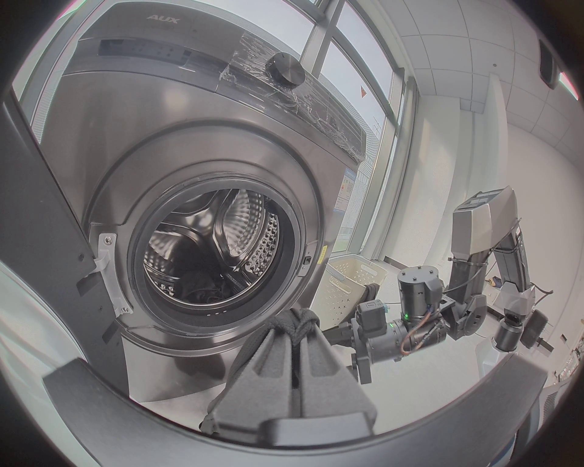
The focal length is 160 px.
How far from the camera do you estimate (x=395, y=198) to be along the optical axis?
195.6cm

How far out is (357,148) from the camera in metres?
0.34

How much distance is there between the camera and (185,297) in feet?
1.15

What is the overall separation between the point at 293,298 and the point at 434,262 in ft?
8.23

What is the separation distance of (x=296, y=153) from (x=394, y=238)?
2.42 metres

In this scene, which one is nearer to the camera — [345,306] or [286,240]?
[286,240]

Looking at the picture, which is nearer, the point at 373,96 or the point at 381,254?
the point at 373,96

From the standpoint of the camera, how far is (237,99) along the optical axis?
154mm

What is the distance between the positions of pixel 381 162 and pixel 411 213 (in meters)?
0.86

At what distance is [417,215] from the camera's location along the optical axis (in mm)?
1879

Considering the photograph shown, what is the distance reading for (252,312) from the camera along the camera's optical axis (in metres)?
0.34

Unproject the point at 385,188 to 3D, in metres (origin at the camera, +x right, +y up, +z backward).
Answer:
(1.315, 0.623, -1.962)

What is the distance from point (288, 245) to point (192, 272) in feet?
1.09

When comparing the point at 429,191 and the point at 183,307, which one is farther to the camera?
the point at 429,191

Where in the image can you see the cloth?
[297, 317]

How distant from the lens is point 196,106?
0.432 feet

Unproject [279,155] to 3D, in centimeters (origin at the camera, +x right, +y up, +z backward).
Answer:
(-1.9, 12.4, -23.6)

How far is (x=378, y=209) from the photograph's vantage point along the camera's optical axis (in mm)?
2027
